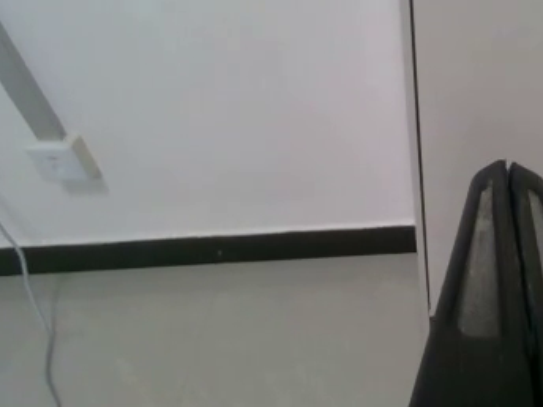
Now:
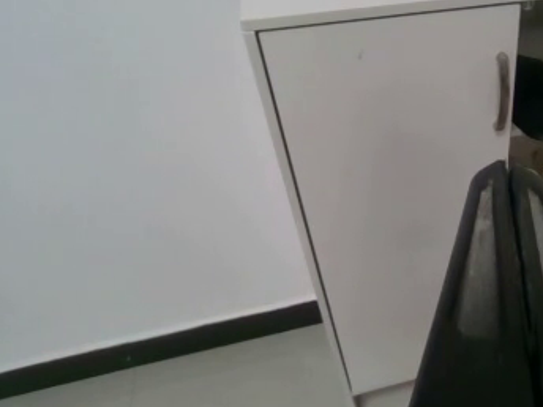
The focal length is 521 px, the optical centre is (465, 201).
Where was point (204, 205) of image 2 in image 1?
[311, 97]
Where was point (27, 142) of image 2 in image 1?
out of view
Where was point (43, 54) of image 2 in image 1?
out of view
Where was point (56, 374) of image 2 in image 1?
[152, 256]
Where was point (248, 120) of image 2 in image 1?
[368, 5]
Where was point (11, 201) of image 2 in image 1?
[138, 61]
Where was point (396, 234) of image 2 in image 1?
[515, 115]
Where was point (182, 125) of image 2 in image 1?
[304, 1]
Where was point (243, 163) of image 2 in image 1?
[356, 54]
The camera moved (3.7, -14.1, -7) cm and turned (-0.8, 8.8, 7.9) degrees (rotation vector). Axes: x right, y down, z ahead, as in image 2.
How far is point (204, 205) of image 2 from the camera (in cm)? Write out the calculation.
Same point in image 1: (311, 97)
Lens distortion: small
Corrected for the turn = (311, 97) rotated by (0.8, -8.8, -7.9) degrees = (204, 112)
Shift in y = 112 - 205 = -93 px
Pixels from centre = 112 - 201 = -89 px
Depth = (focal length * move down - pixels from centre * move ahead) / shift = (521 * (-14.1) - (-89) * (-7)) / (-93) = (-7346.1 - 623) / (-93) = -7969.1 / (-93) = 85.7 cm
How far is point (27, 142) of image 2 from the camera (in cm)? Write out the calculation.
Same point in image 1: out of view, so can't triangulate
Depth by eye ~ 71.1 cm
